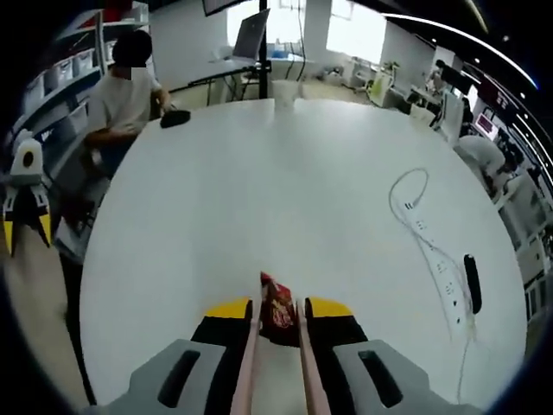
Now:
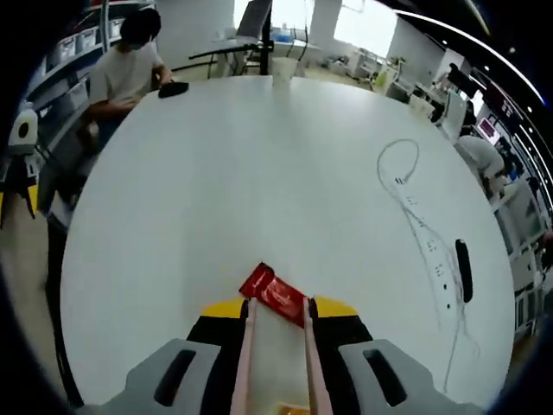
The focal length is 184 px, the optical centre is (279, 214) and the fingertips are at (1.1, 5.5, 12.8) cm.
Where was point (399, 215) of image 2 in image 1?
[409, 239]
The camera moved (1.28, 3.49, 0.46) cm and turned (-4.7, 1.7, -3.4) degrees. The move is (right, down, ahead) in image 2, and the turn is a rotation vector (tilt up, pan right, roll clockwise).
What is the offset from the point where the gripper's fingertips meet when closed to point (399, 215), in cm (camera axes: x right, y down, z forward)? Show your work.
In image 1: (409, 239)
Lens distortion: too large to triangulate
Depth by eye: about 23.2 cm
Right of the camera: about 17.9 cm
Down from the camera: about 0.2 cm
From the fingertips = (right, down, depth) - fingertips = (17.9, 0.2, 23.2) - (1.1, 5.5, 12.8) = (16.8, -5.3, 10.4) cm
Between the fingers? no
